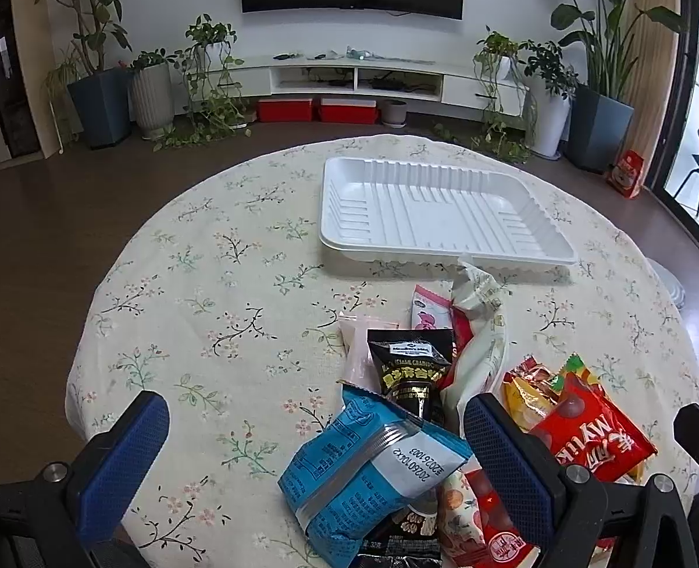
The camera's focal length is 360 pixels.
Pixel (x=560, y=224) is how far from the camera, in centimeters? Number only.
42.7
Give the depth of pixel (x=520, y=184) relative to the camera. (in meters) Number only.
0.442
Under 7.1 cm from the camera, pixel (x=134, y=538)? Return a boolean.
False
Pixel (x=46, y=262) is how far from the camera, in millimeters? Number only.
1087
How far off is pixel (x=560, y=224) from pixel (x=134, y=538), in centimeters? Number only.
55.2
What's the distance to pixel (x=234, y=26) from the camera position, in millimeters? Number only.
1749
